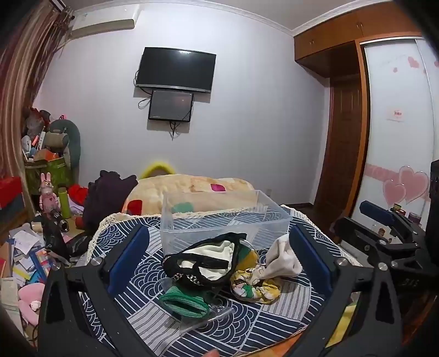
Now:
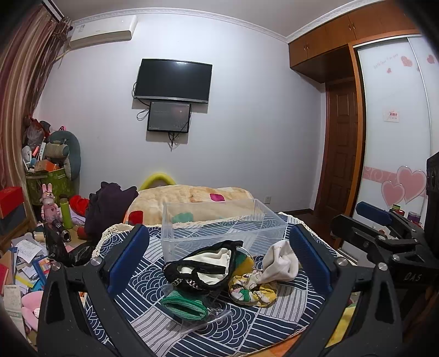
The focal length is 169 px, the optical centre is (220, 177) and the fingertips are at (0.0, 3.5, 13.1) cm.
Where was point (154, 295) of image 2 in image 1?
[152, 290]
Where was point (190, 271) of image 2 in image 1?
[191, 265]
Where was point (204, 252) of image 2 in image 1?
[206, 245]
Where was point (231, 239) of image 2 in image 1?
[234, 231]
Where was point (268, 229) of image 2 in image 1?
[271, 222]
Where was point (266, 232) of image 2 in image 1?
[269, 225]
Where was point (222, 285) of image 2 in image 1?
[225, 281]
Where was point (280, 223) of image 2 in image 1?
[284, 215]
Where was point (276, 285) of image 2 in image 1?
[280, 281]
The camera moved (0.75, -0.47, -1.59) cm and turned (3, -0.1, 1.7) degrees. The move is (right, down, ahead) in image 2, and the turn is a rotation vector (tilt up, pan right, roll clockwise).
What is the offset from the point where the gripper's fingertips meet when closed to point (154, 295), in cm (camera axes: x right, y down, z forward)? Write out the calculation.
Match in image 1: (152, 290)
Lens distortion: too large to triangulate
Estimated depth ≈ 21.6 cm
Right of the camera ≈ -11.0 cm
Down from the camera ≈ 19.8 cm
Offset = (right, down, depth) − fingertips = (-11.0, 19.8, 21.6) − (0.0, 3.5, 13.1) = (-11.0, 16.3, 8.5) cm
Between the fingers? no
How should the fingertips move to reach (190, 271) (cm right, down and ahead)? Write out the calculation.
Match in image 1: (191, 265)
Lens distortion: too large to triangulate
Estimated depth ≈ 20.5 cm
Right of the camera ≈ -4.1 cm
Down from the camera ≈ 13.0 cm
Offset = (right, down, depth) − fingertips = (-4.1, 13.0, 20.5) − (0.0, 3.5, 13.1) = (-4.1, 9.5, 7.4) cm
Between the fingers? no
